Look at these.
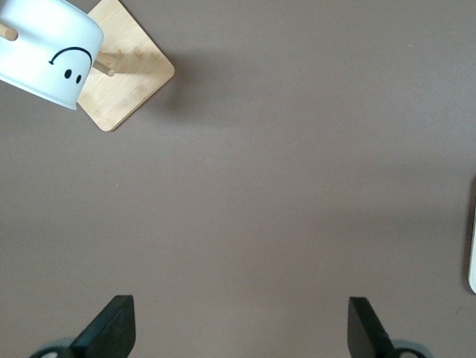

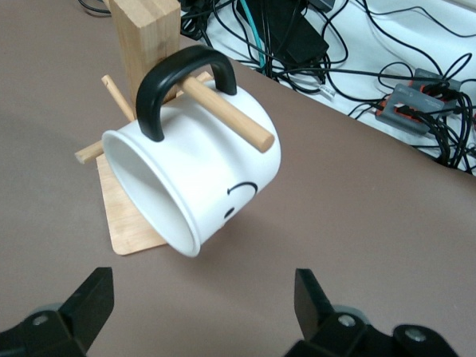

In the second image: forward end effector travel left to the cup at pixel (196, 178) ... 0.8 centimeters
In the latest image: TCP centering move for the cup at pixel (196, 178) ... 0.4 centimeters left, then 5.7 centimeters up
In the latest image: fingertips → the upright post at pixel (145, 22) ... 13.3 centimeters
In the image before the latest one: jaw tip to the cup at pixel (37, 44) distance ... 30.0 centimeters
